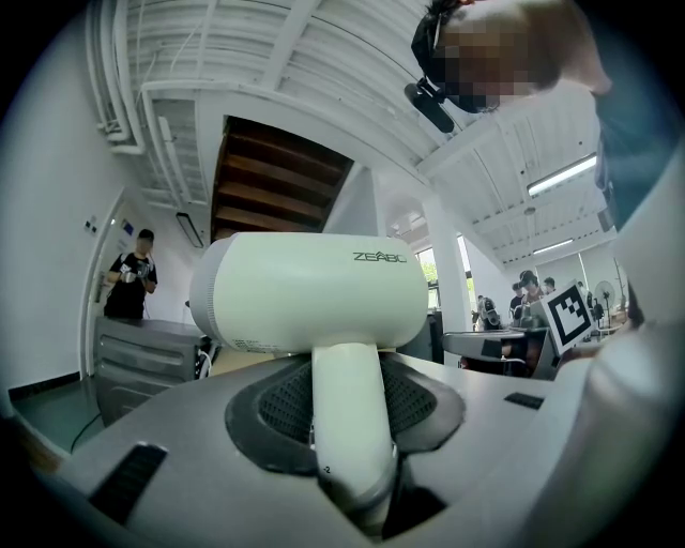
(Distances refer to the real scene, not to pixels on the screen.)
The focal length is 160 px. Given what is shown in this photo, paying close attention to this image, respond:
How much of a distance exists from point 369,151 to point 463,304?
64.32 inches

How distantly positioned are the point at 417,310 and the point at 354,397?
53 mm

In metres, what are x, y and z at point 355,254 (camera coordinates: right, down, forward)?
(0.006, -0.010, 0.080)

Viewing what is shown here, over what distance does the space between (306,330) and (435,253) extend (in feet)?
6.08

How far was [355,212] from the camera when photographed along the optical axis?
5.051 feet

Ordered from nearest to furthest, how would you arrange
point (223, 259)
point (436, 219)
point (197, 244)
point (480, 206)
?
point (223, 259)
point (436, 219)
point (480, 206)
point (197, 244)

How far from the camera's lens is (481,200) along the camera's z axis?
1961mm

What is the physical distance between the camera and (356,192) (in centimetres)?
158.1

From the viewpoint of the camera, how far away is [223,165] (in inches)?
43.73

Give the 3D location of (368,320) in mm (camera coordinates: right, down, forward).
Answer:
(12, 22, 75)

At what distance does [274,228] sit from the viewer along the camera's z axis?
1.69m

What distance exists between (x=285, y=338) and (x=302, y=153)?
5.709 feet

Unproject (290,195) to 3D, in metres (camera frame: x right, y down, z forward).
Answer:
(-0.578, -0.857, 1.611)

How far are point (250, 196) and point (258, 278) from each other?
1.79 m

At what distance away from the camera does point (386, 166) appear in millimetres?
1383

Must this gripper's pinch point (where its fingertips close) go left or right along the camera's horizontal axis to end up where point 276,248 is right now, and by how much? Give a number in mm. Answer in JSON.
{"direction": "left", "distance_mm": 41}

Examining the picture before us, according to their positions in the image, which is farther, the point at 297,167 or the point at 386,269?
the point at 297,167

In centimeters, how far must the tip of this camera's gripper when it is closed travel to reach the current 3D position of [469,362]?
18.5

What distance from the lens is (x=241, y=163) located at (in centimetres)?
118.4

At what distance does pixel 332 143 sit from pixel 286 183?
59.0 centimetres

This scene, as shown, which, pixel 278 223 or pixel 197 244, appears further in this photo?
pixel 197 244

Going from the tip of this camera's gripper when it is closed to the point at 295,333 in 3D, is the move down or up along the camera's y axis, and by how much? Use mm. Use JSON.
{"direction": "up", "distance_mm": 25}

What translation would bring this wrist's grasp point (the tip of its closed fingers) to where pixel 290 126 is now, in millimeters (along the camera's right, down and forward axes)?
(-429, -1222, 875)

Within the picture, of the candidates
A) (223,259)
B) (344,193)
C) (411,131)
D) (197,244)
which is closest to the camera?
(223,259)

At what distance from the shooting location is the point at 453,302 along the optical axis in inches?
53.57

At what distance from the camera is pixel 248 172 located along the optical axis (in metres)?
1.26

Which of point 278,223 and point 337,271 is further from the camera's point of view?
point 278,223
